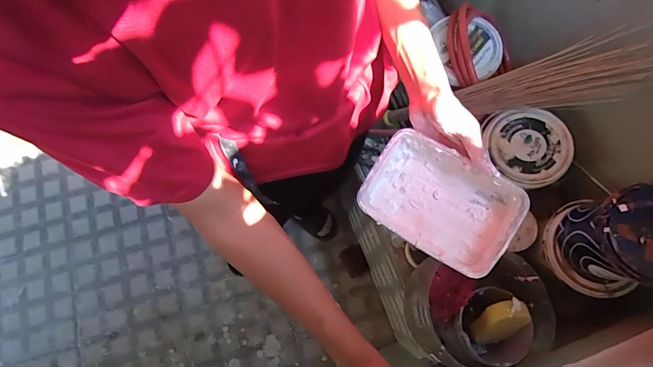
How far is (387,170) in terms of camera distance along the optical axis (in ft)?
1.504

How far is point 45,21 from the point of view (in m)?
0.190

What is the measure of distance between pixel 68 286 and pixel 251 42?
1515 mm

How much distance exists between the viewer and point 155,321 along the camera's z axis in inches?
53.37

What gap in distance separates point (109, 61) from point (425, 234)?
36.2 centimetres

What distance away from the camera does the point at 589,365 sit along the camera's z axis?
606mm

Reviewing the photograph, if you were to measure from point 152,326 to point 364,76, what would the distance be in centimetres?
130.3

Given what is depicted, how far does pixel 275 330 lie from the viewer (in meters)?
1.342

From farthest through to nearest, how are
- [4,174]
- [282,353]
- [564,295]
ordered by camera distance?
[4,174] > [282,353] > [564,295]

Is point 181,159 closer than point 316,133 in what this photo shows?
Yes

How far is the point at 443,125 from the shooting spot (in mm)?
405

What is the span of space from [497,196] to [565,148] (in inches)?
17.20

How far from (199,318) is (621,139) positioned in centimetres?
137.3

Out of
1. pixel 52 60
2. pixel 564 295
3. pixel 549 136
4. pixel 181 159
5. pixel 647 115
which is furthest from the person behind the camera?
pixel 564 295

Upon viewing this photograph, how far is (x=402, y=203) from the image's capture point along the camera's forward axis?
0.455 m

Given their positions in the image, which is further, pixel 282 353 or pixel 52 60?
pixel 282 353

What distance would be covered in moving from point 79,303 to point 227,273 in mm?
554

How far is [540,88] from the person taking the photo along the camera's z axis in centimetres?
68.5

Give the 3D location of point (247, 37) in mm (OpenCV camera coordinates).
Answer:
(-61, -113, 279)

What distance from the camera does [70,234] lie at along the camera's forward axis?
1.422 metres

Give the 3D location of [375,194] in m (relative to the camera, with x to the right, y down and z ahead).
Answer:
(0.062, 0.014, 0.460)

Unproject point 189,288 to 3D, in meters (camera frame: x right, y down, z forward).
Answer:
(-0.526, 0.403, 1.387)

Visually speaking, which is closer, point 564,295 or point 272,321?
point 564,295
